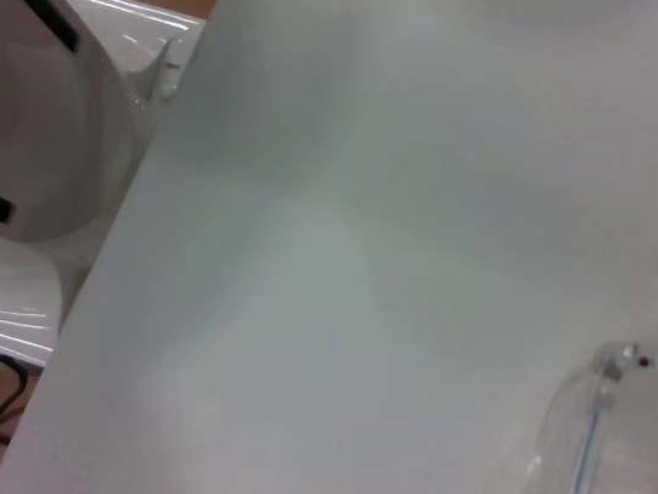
1. Is pixel (440, 346) nearer the camera than pixel (46, 134), or is it the reverse?
pixel (440, 346)
2. Estimate, in the real 3D scene, the distance from pixel (175, 198) to pixel (440, 346). I need it in inches.
about 3.6 inches
3. What depth does the camera see pixel (589, 193) at in inches?
about 8.7 inches
4. What's the depth of pixel (371, 326) in this frame in inches?
about 8.5 inches
5. How far is pixel (175, 198) from where the picture was taken in inches?
about 8.9 inches
6. distance from camera to pixel (632, 411) in inches?
about 8.2 inches
7. Could you estimate how far pixel (220, 446) is from the camera in inches?
about 8.3 inches
8. Pixel (371, 326) to pixel (632, 411), how far in inches?
about 3.1 inches
